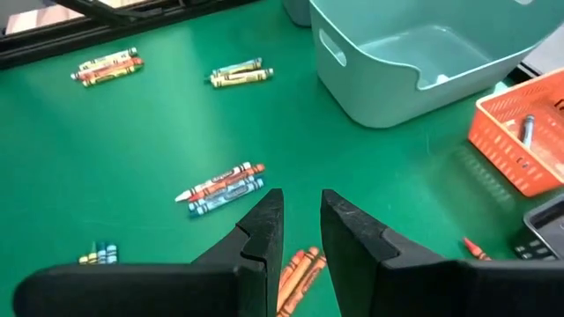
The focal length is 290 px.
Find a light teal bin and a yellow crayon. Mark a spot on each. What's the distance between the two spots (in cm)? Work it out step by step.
Light teal bin: at (411, 53), depth ≈ 43.6 cm
Yellow crayon: at (259, 75), depth ≈ 42.3 cm
Gap across the image ≈ 23.5 cm
Depth gap = 43.6 - 42.3 = 1.3 cm
Distance = sqrt(gap across the image^2 + depth gap^2) = sqrt(23.5^2 + 1.3^2) = 23.5 cm
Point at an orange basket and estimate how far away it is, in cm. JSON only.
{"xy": [531, 165], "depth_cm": 27.4}
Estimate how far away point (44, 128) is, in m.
0.401
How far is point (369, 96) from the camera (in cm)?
30.9
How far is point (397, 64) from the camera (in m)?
0.254
